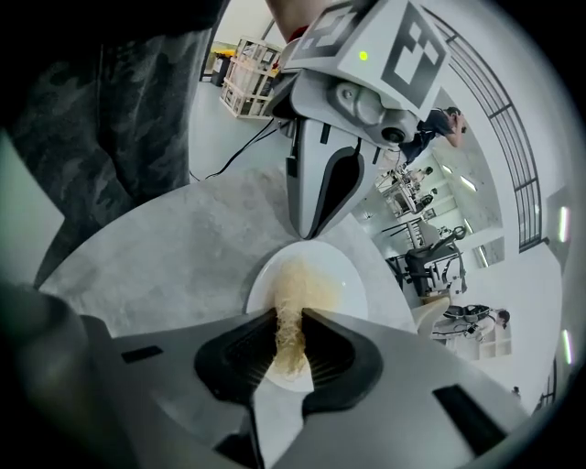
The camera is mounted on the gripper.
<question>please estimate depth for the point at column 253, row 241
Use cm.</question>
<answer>12.8 cm</answer>
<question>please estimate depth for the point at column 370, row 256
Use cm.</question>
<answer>22.3 cm</answer>
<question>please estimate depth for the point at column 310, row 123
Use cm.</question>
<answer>7.1 cm</answer>
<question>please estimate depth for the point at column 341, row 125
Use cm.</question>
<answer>7.6 cm</answer>
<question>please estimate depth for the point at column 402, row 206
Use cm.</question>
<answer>265.8 cm</answer>
